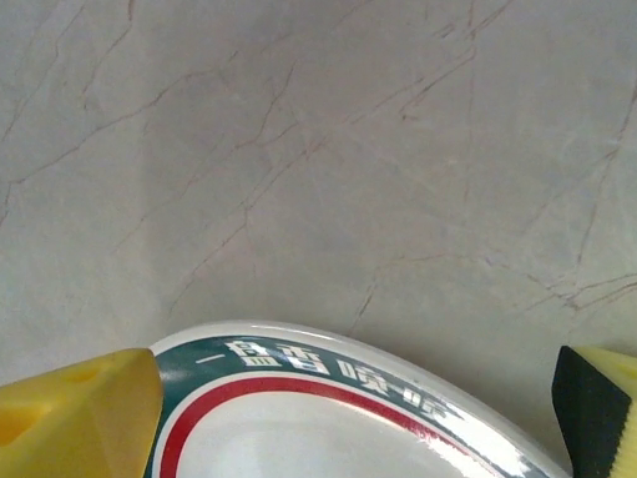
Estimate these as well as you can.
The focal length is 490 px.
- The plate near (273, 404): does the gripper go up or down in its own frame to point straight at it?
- Down.
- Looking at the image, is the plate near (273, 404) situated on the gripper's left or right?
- Left.
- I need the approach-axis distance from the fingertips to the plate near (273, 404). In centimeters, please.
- 2.1 cm.
